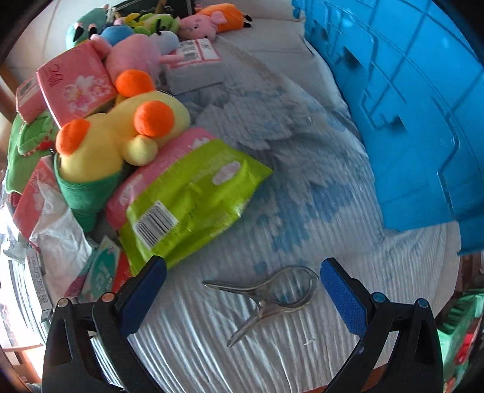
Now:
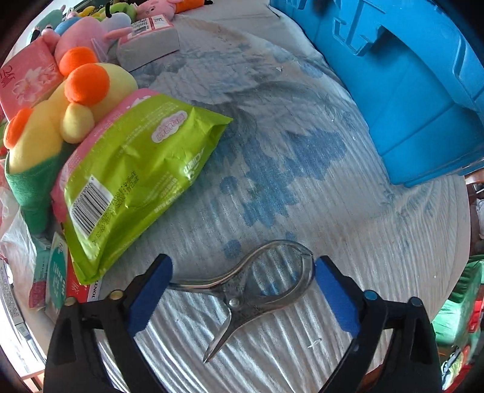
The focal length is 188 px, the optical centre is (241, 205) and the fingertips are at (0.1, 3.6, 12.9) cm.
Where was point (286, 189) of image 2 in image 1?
[303, 228]
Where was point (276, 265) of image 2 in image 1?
[289, 282]
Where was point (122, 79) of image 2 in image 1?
[182, 116]
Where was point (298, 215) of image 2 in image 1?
[309, 248]
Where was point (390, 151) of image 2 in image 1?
[389, 202]
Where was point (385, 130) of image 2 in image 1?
[388, 184]
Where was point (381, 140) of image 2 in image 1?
[383, 192]
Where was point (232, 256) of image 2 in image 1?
[260, 273]
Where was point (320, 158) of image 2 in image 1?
[331, 205]
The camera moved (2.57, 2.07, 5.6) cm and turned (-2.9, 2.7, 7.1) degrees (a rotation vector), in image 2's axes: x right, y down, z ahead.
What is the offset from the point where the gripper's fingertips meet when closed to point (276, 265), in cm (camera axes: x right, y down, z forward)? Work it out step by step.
Match in image 1: (289, 282)
Lens distortion: too large to triangulate
Depth by eye: about 13.5 cm
Right of the camera: about 2.6 cm
Down from the camera: about 4.5 cm
Offset = (right, down, depth) - fingertips = (2.6, 4.5, 13.5) - (0.1, 3.6, 12.9) = (2.5, 0.9, 0.6) cm
Would closing now pinch that exact spot? maybe
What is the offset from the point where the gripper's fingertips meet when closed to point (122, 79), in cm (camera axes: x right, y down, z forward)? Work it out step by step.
Match in image 1: (182, 116)
Lens distortion: too large to triangulate
Depth by eye: about 13.7 cm
Right of the camera: about -12.9 cm
Down from the camera: about -13.7 cm
Offset = (right, down, depth) - fingertips = (-12.9, -13.7, 13.7) - (0.1, 3.6, 12.9) = (-13.0, -17.3, 0.8) cm
Would closing now pinch that exact spot? no
